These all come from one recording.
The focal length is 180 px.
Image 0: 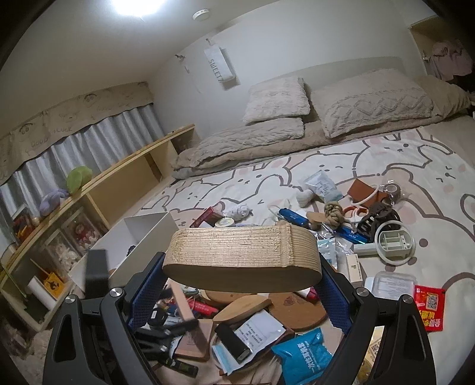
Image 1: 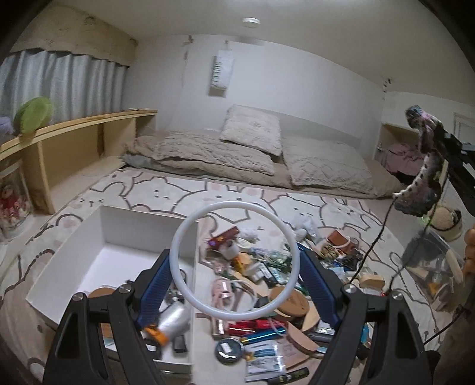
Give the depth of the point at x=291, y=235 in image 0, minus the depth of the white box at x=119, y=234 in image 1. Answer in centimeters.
-30.6 centimeters
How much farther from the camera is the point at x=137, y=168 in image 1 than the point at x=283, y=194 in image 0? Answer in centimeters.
34.4 centimeters
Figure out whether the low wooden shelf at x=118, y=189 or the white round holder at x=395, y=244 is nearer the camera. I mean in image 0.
the white round holder
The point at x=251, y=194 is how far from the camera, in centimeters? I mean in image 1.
about 82.8 centimeters
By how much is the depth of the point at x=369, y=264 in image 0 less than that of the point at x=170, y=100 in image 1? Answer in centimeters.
90.2 centimeters
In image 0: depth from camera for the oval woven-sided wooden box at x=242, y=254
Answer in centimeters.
about 8.1 centimeters
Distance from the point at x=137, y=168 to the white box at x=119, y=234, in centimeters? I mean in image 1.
about 58.8 centimeters
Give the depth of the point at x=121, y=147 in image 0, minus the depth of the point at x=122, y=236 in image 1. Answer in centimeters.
70.3 centimeters
